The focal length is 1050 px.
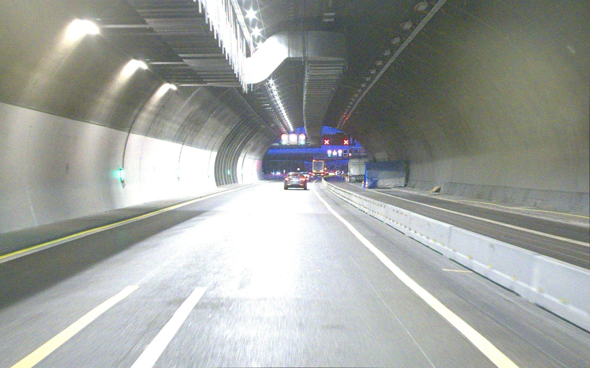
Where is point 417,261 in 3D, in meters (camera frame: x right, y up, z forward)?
(2.13, -1.38, 18.10)

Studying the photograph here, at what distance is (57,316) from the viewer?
1131 cm

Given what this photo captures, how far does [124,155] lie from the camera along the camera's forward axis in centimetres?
4013

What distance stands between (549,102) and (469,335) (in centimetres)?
3112

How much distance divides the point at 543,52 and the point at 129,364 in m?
29.3

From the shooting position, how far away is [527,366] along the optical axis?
27.3ft

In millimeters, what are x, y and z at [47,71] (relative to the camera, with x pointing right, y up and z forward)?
(-5892, 2595, 25263)

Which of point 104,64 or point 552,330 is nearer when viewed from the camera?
point 552,330

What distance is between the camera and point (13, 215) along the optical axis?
2444cm

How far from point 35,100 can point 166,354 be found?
58.9 feet

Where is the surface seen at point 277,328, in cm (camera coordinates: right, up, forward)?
(-15, -146, 1039)

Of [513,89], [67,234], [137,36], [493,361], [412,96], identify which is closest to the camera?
[493,361]

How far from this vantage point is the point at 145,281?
1487cm

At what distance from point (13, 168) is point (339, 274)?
38.7 ft

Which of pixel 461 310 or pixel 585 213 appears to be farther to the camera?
pixel 585 213

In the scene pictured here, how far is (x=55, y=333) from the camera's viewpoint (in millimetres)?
9989

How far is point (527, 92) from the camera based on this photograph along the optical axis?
41.8 meters

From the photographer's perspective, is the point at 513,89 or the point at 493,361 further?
the point at 513,89

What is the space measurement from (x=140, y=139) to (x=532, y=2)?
18.4 meters

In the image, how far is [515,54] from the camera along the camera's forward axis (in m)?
38.5

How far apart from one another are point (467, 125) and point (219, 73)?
2461cm

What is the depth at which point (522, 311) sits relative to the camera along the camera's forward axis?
11.8 meters

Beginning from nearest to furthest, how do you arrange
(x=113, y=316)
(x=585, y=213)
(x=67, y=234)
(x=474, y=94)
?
(x=113, y=316) → (x=67, y=234) → (x=585, y=213) → (x=474, y=94)
